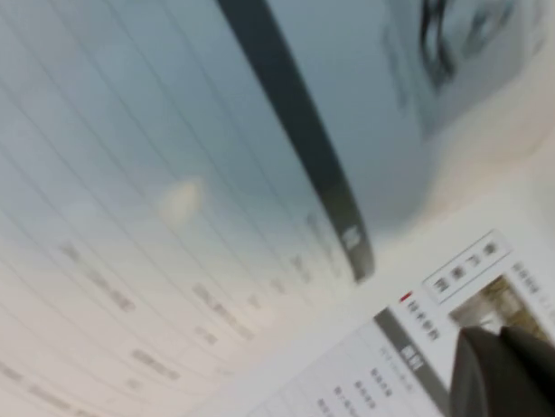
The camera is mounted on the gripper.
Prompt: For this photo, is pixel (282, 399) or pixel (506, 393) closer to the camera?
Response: Pixel (506, 393).

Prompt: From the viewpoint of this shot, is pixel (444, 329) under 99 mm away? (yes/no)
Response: No.

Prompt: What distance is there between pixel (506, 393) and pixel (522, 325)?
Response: About 139 mm.

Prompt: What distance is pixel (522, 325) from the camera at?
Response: About 213 mm.

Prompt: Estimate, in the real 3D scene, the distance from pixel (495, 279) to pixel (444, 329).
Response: About 28 mm.

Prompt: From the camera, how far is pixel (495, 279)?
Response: About 217 mm.

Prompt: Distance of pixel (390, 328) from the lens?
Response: About 218 mm.

